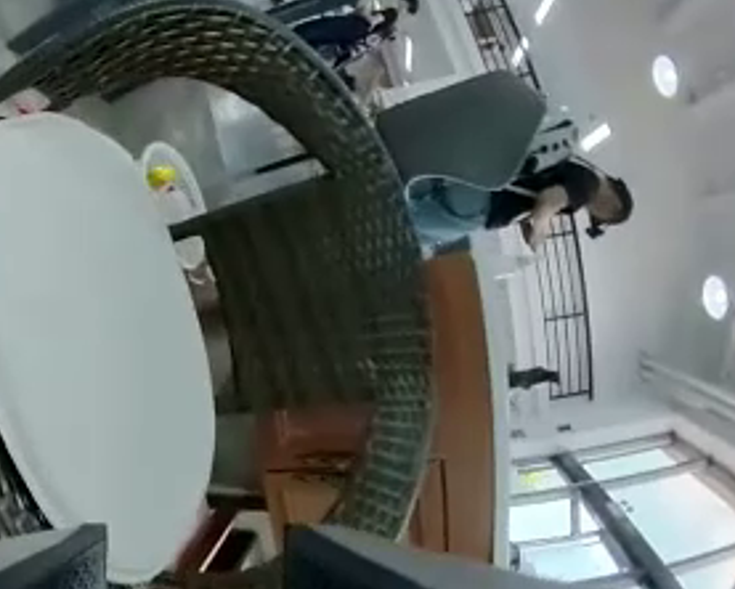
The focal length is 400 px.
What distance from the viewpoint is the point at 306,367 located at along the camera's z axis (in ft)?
1.654

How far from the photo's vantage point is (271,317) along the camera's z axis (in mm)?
495

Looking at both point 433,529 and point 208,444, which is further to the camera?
point 433,529

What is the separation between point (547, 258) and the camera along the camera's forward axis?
6.252 meters

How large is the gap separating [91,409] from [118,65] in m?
0.273

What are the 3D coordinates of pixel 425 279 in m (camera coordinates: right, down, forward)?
(0.077, -0.019, 0.559)

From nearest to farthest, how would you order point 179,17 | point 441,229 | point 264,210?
point 179,17, point 264,210, point 441,229

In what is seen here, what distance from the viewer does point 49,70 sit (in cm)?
19.5

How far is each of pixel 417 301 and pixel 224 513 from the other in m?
0.796

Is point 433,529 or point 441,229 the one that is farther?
point 441,229

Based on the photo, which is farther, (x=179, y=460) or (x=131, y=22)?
(x=179, y=460)

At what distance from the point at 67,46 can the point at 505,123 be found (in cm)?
103.2

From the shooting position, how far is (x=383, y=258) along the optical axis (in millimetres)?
532

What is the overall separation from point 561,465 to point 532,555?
1.647m

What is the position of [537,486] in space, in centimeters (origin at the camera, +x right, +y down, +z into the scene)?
(210.3, 215.1, 460.3)

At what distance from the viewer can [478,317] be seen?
0.598m

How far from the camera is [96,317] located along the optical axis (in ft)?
0.855

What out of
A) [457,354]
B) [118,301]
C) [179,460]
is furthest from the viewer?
[457,354]

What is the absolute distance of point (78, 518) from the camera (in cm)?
19.1

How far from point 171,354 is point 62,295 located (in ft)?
0.509

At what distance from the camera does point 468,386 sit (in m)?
0.603

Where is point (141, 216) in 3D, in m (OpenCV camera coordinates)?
(-0.220, -0.085, 0.356)

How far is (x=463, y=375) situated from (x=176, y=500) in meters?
0.428
